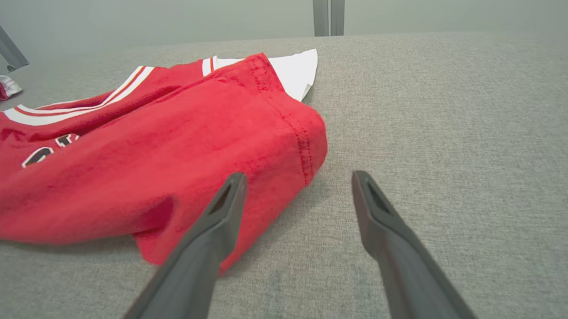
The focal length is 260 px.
The depth of point [246, 106] is nineteen centimetres.
The depth of point [559, 98] is twenty-two centimetres.
The depth of point [114, 116] is twenty-four centimetres.
The depth of point [464, 205] is seventeen centimetres.
The depth of point [244, 134] is seventeen centimetres.
The depth of point [88, 62] is forty-two centimetres.
